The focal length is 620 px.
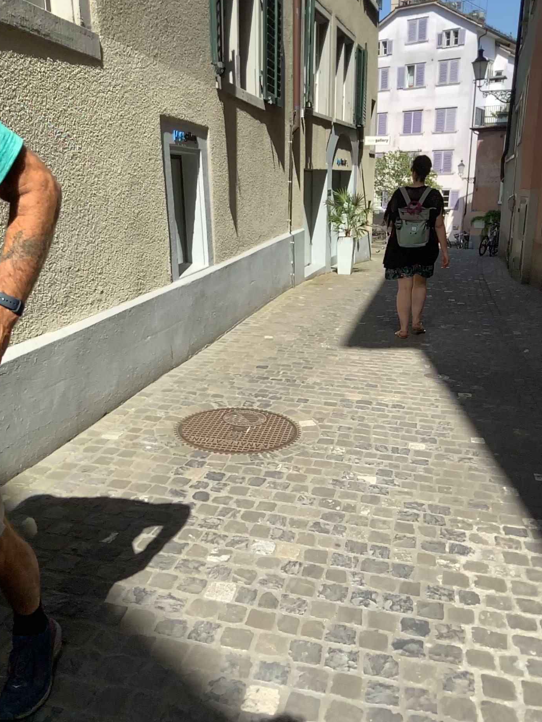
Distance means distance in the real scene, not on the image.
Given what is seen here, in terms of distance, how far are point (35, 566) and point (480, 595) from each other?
145cm

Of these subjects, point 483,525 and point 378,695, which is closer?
point 378,695

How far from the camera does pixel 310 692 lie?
1714 mm

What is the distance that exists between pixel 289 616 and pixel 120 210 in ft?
9.00

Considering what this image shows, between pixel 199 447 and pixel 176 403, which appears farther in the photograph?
pixel 176 403

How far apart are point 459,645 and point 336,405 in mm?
2139

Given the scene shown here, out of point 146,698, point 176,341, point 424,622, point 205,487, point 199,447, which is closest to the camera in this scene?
point 146,698

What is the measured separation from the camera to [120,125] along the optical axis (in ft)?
12.5

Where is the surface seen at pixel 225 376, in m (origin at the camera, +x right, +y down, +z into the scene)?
(-0.33, 0.11, 4.50)

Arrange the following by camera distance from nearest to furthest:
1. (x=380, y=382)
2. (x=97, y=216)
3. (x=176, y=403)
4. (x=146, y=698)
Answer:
1. (x=146, y=698)
2. (x=97, y=216)
3. (x=176, y=403)
4. (x=380, y=382)

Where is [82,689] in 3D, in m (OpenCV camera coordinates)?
(-0.52, 0.90, 1.70)

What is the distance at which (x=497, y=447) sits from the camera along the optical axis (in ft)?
11.2

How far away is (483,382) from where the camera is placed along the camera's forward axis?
450 cm

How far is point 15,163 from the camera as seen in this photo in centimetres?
116

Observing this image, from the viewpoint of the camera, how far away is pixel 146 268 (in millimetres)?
4311

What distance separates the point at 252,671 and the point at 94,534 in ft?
3.01

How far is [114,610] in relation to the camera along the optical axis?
201 cm

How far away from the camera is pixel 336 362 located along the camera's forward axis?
195 inches

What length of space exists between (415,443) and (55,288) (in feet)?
6.89

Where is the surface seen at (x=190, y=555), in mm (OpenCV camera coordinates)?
(-296, 716, 2300)

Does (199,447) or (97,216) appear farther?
(97,216)

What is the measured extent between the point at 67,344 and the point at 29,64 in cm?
134

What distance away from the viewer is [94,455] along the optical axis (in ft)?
10.2
